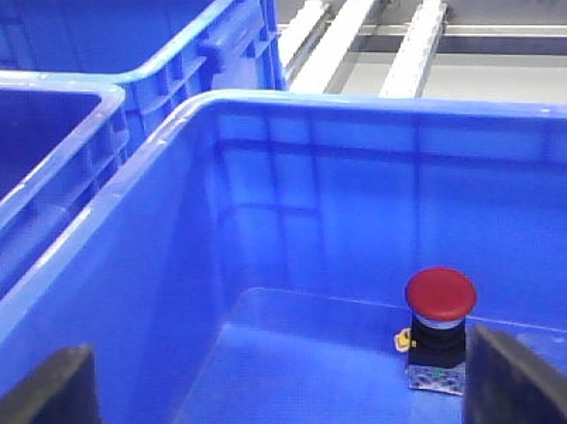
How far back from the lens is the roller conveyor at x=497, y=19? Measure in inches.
Around 36.3 in.
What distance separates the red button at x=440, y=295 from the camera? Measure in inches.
Around 14.8 in.
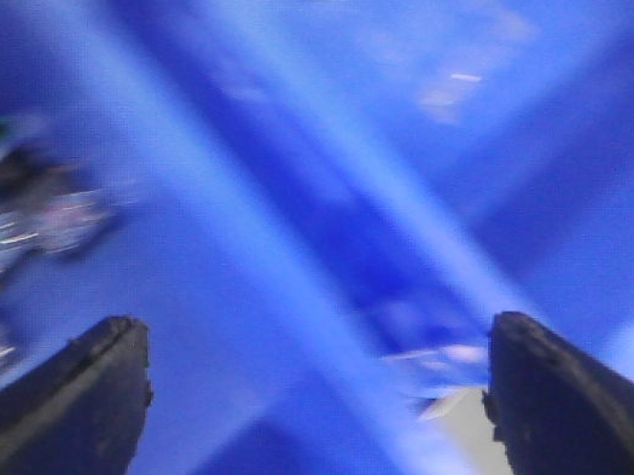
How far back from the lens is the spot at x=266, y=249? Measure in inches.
Around 8.4 in.
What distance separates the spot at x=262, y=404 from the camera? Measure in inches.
Around 13.6 in.
